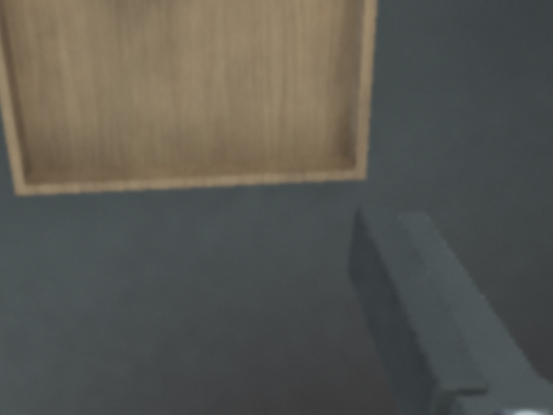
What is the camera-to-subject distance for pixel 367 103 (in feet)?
1.378

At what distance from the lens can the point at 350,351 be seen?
54.4cm

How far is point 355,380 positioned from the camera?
1.834 feet

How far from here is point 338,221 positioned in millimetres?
486

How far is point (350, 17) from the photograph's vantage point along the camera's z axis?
0.412 meters

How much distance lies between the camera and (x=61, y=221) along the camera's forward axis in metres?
0.462

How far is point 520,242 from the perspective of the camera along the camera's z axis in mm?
510

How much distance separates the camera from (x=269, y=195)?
1.543 ft
